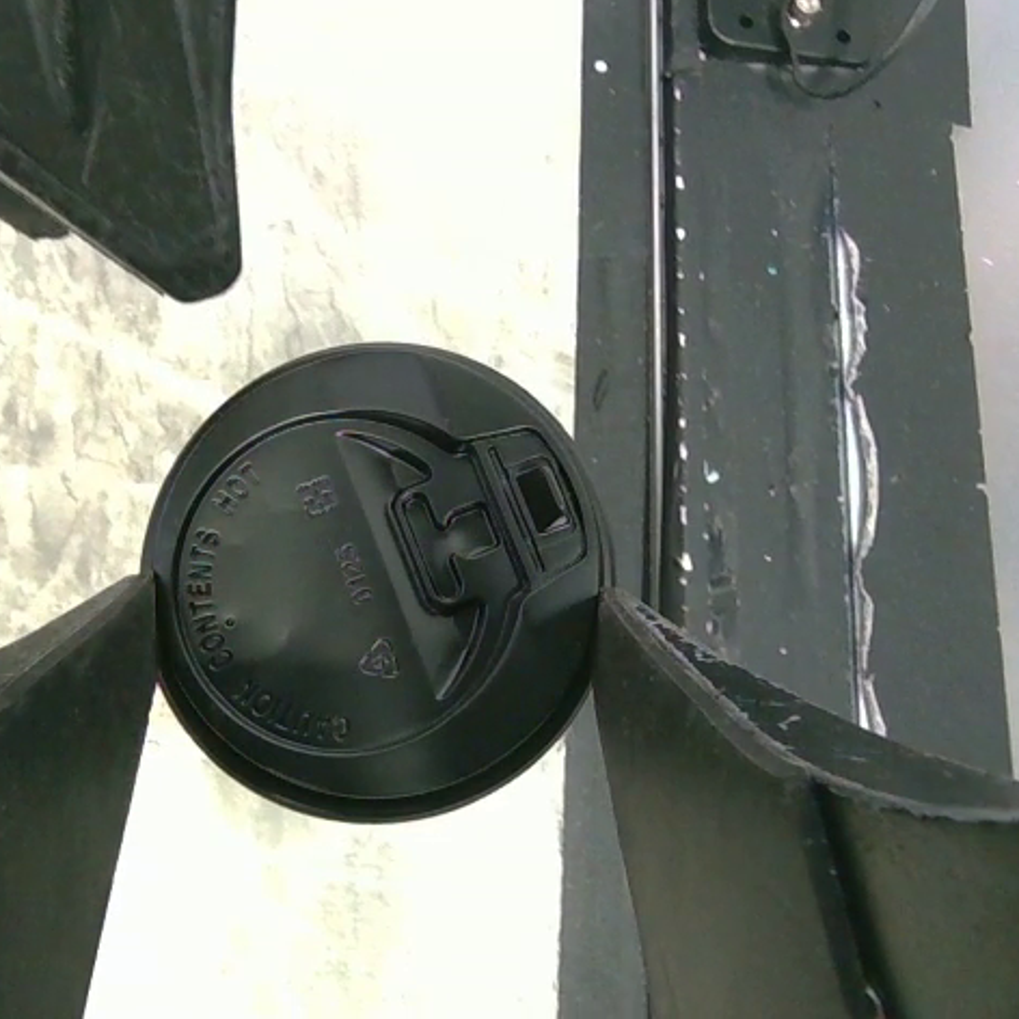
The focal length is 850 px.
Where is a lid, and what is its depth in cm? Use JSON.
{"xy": [376, 553], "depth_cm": 14.8}
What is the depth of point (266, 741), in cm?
14.3
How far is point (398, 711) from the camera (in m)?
0.143
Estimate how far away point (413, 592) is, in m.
0.146
